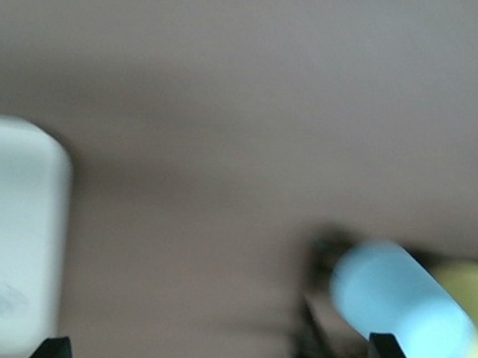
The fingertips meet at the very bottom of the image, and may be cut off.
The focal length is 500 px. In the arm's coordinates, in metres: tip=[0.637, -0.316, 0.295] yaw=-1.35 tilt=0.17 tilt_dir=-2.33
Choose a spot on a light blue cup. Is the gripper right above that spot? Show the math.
Light blue cup: at (384, 292)
Going straight down, the gripper lands at: (210, 148)
Offset right in the image ~ 0.124 m
Offset up in the image ~ -0.090 m
Image right, in the arm's axes = (cos(yaw), sin(yaw)) = (cos(-1.35), sin(-1.35)) = (0.219, -0.976)
Image up, in the arm's axes = (-sin(yaw), cos(yaw)) = (0.976, 0.219)
Move = offset right * image right + offset up * image up = 0.124 * (0.219, -0.976) + (-0.090) * (0.976, 0.219) = (-0.061, -0.141) m
Goal = tip + move = (0.637, -0.316) + (-0.061, -0.141) = (0.576, -0.457) m
Length of the move = sqrt((-0.061)**2 + (-0.141)**2) = 0.154 m
Lined up (within 0.02 m)? 0.154 >= 0.02, so no
